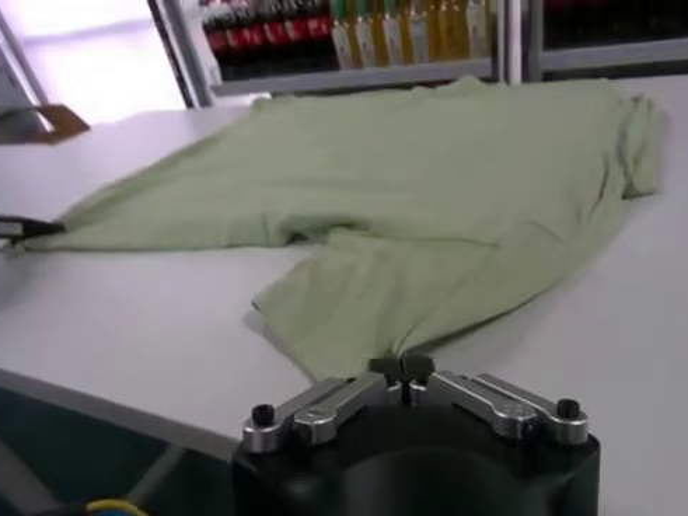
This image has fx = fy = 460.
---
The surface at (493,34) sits 1.040m from the camera.
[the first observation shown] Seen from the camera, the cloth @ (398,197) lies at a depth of 0.395m.
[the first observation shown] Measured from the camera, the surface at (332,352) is 0.254m away.
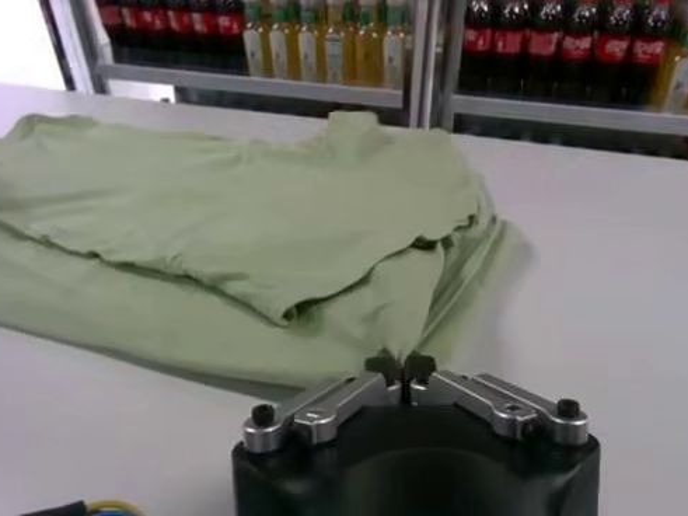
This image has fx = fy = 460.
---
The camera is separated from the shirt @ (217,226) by 0.384m.
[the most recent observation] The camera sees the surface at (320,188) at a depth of 0.437m.
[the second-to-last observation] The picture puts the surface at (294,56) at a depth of 1.347m.
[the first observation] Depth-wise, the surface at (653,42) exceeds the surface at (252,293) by 0.577m.
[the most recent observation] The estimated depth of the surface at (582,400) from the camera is 0.235m.
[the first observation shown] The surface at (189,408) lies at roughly 0.259m from the camera.
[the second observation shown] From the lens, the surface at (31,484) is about 0.216m away.
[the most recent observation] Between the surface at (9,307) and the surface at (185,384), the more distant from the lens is the surface at (9,307).
